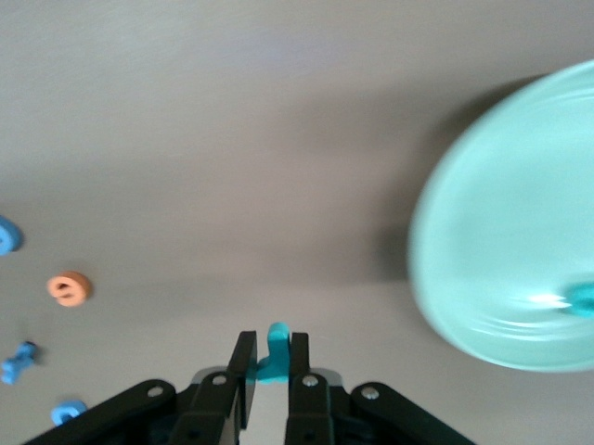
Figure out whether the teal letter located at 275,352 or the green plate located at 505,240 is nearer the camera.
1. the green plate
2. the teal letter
2

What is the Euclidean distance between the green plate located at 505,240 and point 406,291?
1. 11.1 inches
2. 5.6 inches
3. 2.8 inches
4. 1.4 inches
3

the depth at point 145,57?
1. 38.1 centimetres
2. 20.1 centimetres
2

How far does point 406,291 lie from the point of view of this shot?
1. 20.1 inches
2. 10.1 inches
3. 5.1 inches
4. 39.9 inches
2

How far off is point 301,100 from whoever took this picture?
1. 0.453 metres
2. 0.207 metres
2

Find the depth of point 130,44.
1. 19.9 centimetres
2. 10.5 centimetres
1

